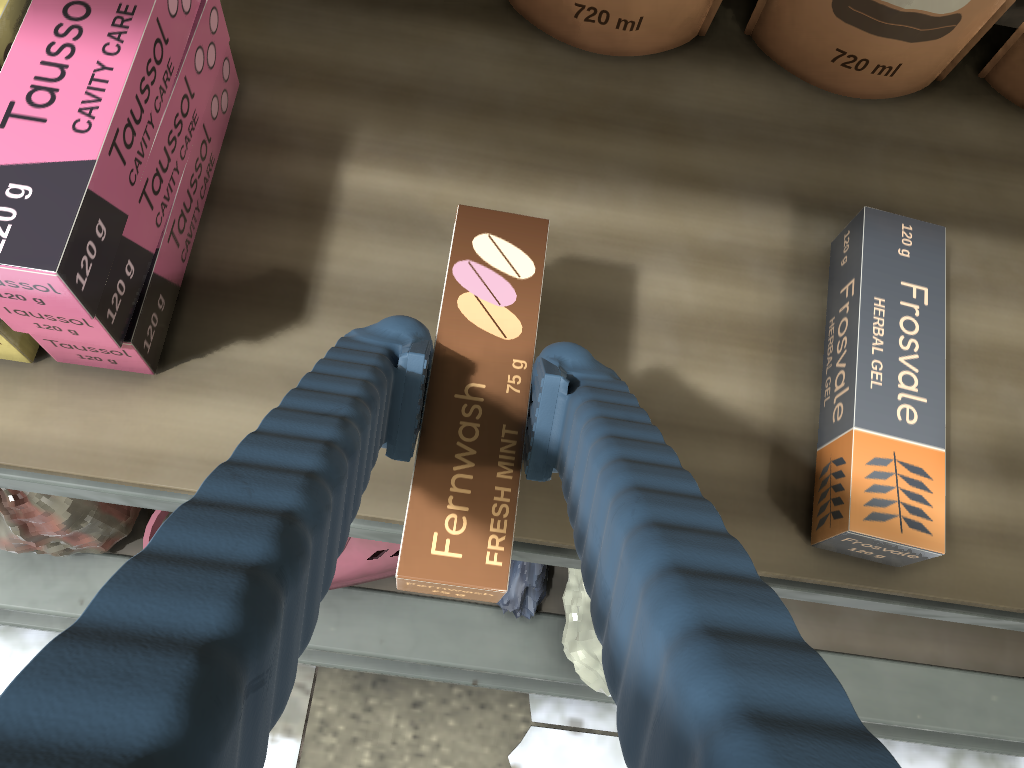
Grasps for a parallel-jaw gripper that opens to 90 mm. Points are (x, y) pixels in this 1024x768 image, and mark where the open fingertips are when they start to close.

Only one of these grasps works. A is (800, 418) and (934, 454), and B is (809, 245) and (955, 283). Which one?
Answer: A

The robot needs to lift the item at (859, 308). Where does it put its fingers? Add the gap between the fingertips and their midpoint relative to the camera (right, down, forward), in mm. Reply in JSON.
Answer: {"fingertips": [[792, 359], [947, 407]], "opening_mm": 82, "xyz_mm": [180, 0, 406]}

